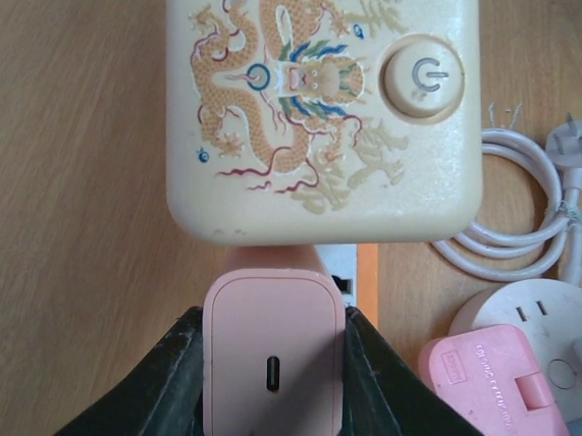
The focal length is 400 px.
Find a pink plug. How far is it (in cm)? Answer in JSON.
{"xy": [274, 356], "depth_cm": 8.0}
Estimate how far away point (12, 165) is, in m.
0.288
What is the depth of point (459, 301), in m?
0.250
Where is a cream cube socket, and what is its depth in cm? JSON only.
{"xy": [322, 90], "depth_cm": 6.6}
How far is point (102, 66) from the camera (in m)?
0.321
